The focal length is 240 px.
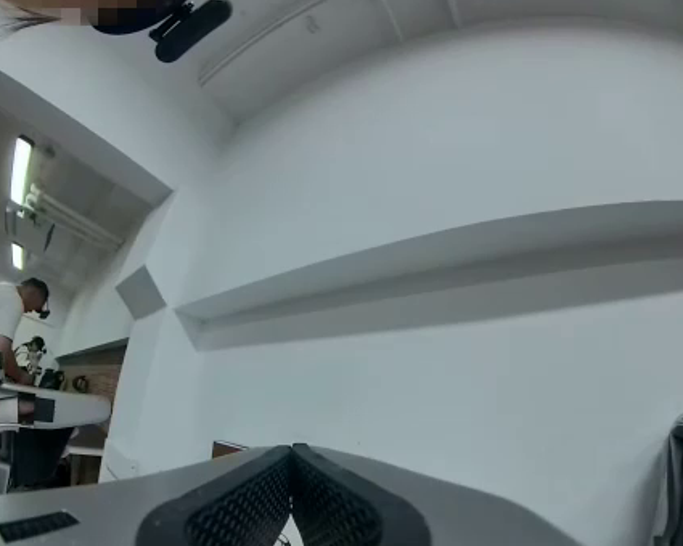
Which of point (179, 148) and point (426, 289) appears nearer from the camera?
point (426, 289)

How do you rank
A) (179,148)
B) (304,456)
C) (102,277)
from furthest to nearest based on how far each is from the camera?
(102,277), (179,148), (304,456)

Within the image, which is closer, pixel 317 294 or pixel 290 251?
pixel 290 251

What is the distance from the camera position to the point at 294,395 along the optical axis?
616 mm

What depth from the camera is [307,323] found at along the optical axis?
2.379ft

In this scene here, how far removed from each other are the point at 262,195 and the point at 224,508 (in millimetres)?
995

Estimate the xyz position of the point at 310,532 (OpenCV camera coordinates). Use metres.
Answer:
(-0.007, 0.105, 0.065)

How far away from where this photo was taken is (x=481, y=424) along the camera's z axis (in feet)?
1.392

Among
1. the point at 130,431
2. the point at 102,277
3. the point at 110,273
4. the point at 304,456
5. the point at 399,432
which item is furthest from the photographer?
the point at 102,277

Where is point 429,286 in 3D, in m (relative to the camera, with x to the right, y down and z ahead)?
(0.229, 0.031, 0.634)

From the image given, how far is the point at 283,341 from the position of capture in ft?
2.387

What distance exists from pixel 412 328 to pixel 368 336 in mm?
113

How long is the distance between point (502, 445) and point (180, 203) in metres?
1.465

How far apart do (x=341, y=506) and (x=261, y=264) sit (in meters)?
0.704

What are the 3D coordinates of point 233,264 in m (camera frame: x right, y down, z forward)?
(-0.360, -0.039, 0.777)

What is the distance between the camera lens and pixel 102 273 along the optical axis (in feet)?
7.489

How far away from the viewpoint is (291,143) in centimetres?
106.0

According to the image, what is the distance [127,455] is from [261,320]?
0.739 m

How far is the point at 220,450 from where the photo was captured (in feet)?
1.787

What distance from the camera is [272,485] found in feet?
0.232

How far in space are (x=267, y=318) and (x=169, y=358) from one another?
44.8 cm

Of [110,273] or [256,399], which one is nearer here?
[256,399]

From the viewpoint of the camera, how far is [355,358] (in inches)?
23.97
